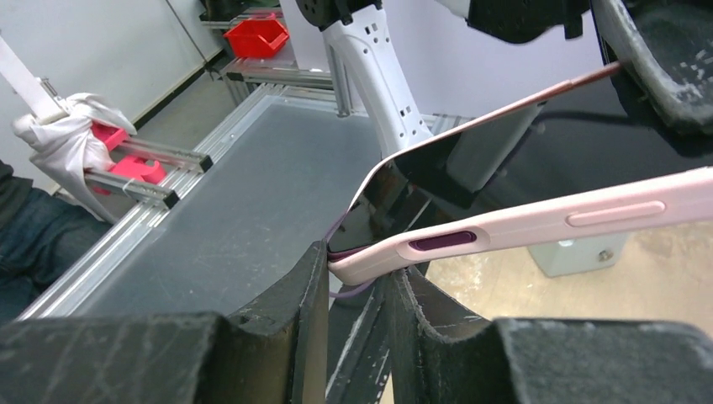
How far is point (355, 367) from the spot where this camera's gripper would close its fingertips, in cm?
36.2

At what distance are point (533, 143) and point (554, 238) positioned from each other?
3.6cm

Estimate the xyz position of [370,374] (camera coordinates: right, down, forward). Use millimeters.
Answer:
(9, 210, 455)

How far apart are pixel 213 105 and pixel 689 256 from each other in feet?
8.954

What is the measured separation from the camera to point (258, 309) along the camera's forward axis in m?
0.081

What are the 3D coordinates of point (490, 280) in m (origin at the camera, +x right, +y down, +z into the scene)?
(0.183, 0.106, 0.523)

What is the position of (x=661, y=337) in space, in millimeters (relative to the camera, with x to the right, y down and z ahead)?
(27, 12, 33)

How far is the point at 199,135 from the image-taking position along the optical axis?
236.5cm

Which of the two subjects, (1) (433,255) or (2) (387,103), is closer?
(1) (433,255)

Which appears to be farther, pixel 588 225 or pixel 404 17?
pixel 404 17

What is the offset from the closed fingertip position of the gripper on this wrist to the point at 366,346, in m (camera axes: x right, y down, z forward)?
(0.006, 0.157, 0.331)

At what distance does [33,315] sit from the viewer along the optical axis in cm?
58.7

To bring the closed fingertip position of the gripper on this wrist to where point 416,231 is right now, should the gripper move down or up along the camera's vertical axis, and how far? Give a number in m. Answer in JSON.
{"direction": "up", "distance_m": 0.019}

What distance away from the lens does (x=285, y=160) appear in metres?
0.763

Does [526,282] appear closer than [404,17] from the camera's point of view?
Yes

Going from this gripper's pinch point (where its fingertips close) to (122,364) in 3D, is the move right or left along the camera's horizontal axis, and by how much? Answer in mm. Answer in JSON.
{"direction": "left", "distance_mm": 19}

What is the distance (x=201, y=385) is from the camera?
0.034 metres

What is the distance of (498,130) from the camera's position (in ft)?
0.415

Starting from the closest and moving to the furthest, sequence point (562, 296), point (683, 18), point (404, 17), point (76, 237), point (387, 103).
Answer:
point (683, 18)
point (387, 103)
point (562, 296)
point (404, 17)
point (76, 237)

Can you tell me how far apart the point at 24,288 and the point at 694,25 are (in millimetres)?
1052

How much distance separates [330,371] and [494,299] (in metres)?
0.242

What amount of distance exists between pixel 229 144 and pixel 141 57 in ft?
7.198

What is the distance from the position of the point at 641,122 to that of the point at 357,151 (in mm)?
671

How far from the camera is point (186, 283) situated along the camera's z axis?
0.589 metres

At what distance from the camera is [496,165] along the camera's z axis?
4.36 inches

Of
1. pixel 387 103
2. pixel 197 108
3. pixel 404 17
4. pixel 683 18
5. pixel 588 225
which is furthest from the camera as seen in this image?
pixel 197 108

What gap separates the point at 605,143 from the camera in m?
0.091
